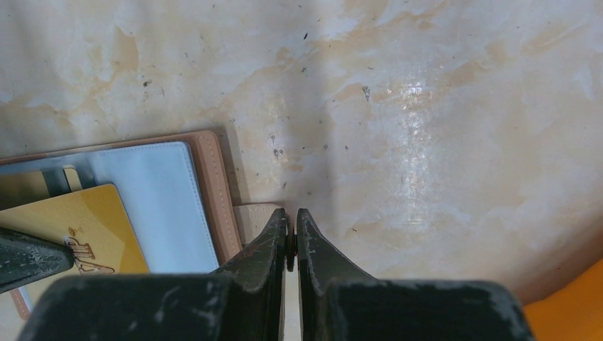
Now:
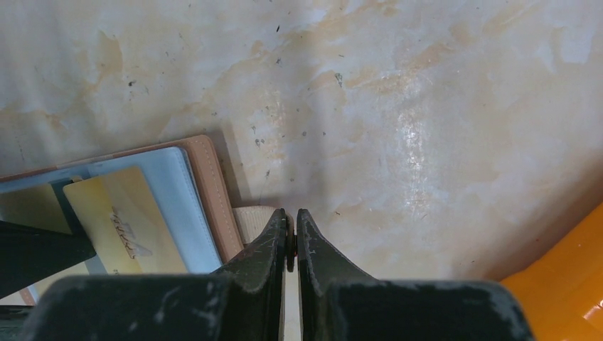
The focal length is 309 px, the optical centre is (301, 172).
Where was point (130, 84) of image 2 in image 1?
[145, 84]
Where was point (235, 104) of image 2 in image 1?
[254, 112]
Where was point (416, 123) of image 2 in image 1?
[443, 143]
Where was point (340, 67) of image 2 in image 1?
[369, 80]
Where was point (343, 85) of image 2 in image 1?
[370, 99]
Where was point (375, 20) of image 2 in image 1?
[409, 33]
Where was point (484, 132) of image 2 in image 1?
[513, 156]
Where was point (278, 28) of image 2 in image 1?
[306, 36]
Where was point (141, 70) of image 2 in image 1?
[158, 71]
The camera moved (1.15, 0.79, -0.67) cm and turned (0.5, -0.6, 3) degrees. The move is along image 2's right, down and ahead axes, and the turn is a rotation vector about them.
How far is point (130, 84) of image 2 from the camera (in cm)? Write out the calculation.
Same point in image 1: (145, 84)
Lens distortion: small
Without the rotation = (145, 84) rotated by (-0.5, 0.6, -3) degrees = (145, 95)
Parallax in x = 145 − 130 = 15 px
Pixels from centre = 145 − 301 = -156 px
Depth = (focal length × move right − pixels from centre × move ahead) / parallax = (309 × 1.15 − (-156) × (-0.67)) / 15 = (355.35 − 104.52) / 15 = 250.83 / 15 = 16.7 cm
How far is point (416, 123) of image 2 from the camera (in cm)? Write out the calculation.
Same point in image 1: (443, 143)
Lens distortion: small
Without the rotation = (443, 143) rotated by (-0.5, 0.6, -3) degrees = (445, 138)
Parallax in x = 445 − 416 = 29 px
Pixels from centre = 445 − 301 = 144 px
Depth = (focal length × move right − pixels from centre × move ahead) / parallax = (309 × 1.15 − 144 × (-0.67)) / 29 = (355.35 − (-96.48)) / 29 = 451.83 / 29 = 15.6 cm
